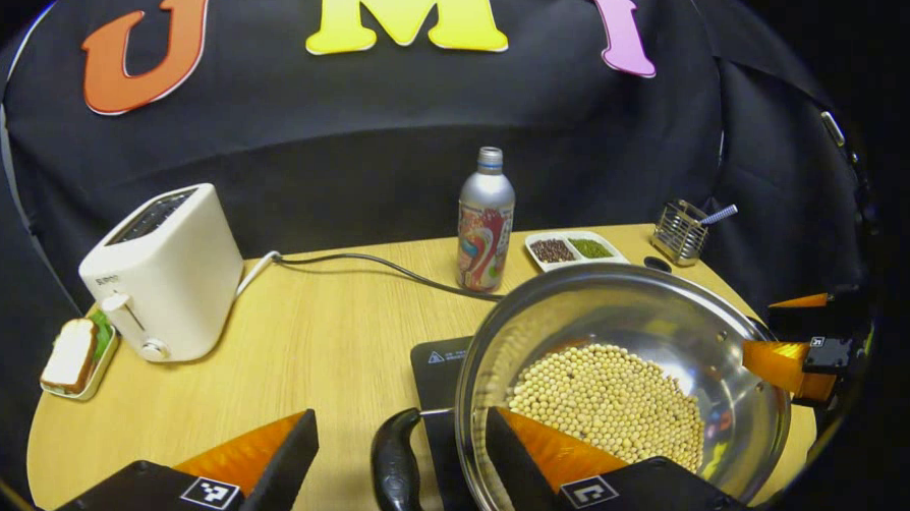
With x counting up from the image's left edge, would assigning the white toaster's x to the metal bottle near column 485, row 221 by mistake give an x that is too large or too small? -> Too small
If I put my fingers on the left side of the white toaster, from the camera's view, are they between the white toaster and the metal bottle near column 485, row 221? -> No
